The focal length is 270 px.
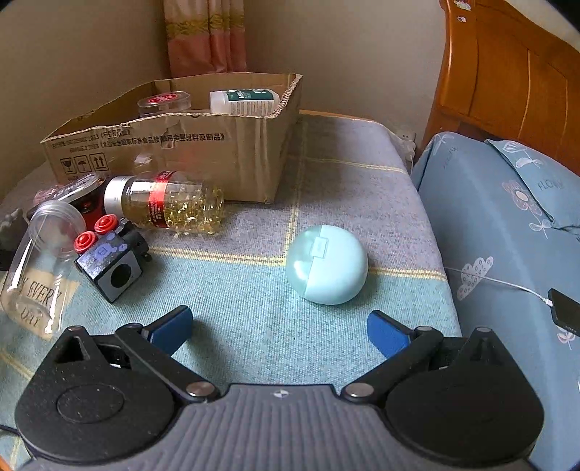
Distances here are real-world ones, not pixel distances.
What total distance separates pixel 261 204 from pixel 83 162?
7.06 inches

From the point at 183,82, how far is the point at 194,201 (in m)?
0.306

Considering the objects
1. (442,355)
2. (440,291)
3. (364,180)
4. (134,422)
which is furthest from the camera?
(364,180)

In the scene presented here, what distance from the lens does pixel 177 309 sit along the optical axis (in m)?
0.120

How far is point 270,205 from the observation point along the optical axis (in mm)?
224

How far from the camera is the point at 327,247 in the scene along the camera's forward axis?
16.2 centimetres

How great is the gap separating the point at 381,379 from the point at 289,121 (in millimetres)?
245

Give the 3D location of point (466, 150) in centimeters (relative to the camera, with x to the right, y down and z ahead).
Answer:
(55.5, -29.8, 63.6)

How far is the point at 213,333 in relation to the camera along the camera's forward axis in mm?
144

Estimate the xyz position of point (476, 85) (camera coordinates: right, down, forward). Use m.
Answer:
(0.645, -0.545, 0.597)

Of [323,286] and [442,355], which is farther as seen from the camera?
[323,286]

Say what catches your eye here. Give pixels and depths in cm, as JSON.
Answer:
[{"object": "round green case", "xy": [326, 268], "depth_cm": 15.3}]

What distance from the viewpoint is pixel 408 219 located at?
0.221m

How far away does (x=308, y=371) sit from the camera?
0.131m

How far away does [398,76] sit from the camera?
80.7cm

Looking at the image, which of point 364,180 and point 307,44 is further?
point 307,44

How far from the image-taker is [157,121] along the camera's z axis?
0.553 ft

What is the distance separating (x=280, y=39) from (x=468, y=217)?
879mm
